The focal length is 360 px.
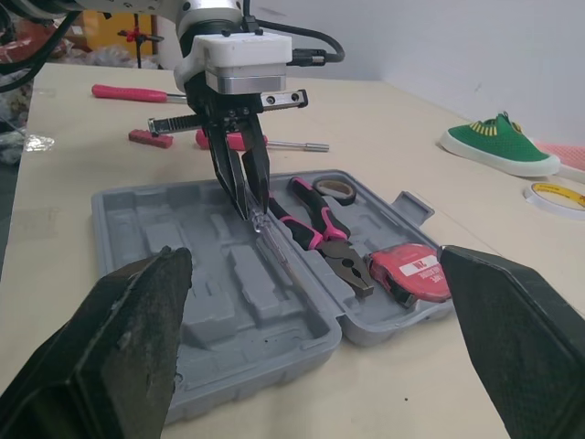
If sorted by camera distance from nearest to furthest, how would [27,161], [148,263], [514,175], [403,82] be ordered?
[148,263] → [27,161] → [514,175] → [403,82]

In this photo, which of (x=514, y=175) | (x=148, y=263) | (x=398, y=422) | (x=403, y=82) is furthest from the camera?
(x=403, y=82)

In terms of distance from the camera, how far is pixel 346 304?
0.759 feet

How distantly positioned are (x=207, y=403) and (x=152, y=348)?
0.121m

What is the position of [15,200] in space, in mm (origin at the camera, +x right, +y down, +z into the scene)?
(-227, -13, 288)

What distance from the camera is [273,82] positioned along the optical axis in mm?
206

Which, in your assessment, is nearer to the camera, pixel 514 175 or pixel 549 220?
pixel 549 220

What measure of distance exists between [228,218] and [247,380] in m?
0.147

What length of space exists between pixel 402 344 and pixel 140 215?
21.4 cm

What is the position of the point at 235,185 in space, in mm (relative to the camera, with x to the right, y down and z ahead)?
(-45, -24, 270)

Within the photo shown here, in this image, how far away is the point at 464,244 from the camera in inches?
13.40

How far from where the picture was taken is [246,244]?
0.268 m

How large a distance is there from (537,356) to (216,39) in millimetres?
196

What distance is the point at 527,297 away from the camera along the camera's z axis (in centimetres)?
6.5

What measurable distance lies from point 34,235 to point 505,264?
0.296 meters

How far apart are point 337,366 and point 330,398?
0.066ft

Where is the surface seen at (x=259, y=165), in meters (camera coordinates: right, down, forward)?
(-0.028, -0.040, 0.276)

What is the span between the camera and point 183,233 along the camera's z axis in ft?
0.855

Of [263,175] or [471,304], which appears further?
[263,175]

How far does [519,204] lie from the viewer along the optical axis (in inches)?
17.46

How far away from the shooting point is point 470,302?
8.4 centimetres

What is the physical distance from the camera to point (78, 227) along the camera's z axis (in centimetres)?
27.1

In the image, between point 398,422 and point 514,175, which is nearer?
point 398,422
